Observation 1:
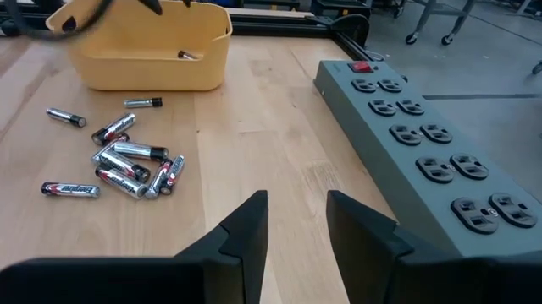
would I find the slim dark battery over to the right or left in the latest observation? left
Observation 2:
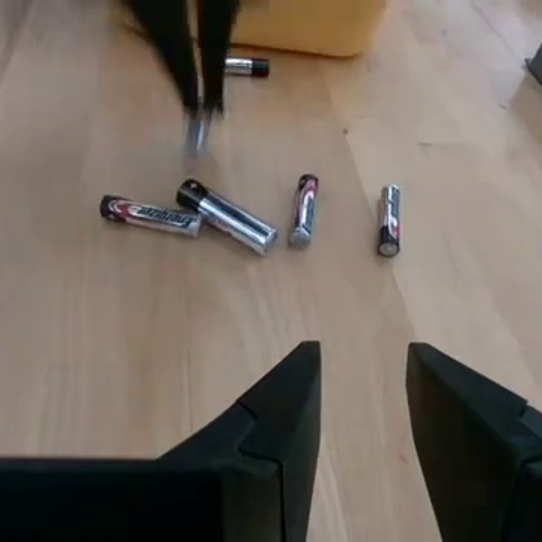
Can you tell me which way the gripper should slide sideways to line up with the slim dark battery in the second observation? right
